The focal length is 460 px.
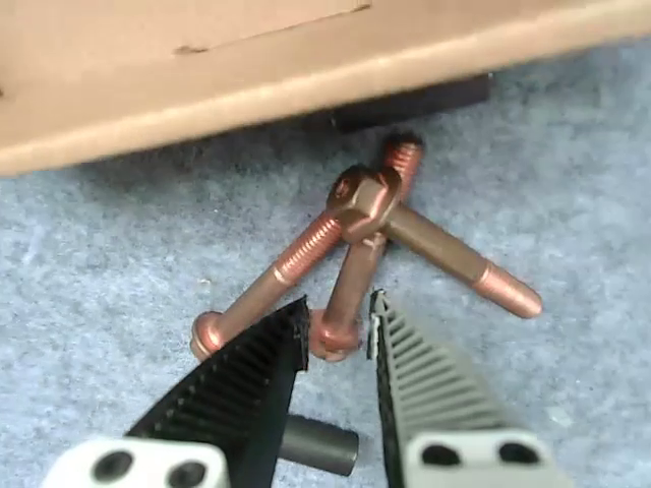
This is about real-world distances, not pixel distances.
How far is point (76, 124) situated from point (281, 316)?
0.067 m

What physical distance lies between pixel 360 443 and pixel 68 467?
5.64 inches

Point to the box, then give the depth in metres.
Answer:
(255,82), 0.064 metres

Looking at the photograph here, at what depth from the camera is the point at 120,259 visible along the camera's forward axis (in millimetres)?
152

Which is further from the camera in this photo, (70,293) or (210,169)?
(70,293)

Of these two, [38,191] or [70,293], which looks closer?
[38,191]

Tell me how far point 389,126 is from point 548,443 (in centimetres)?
14.3

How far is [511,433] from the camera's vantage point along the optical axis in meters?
0.076

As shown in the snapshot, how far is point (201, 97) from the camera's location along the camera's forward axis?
66mm

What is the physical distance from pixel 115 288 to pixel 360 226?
9.4cm

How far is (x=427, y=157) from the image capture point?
0.387ft

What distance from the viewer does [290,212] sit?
0.133 m

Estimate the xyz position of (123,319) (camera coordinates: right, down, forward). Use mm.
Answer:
(-74, 27, 168)

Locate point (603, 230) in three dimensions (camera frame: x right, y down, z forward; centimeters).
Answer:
(7.5, -0.4, 12.4)

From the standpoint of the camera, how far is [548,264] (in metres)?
0.132

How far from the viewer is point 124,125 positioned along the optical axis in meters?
0.067

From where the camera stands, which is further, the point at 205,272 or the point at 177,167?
the point at 205,272

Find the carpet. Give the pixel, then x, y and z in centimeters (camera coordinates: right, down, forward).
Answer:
(93,255), at (-7.7, 0.4, 15.2)

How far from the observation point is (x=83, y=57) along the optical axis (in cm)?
11.2
